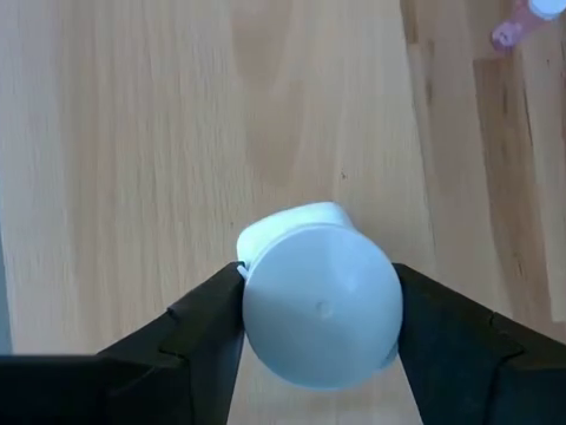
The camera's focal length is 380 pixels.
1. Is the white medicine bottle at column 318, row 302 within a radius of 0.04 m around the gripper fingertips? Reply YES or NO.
YES.
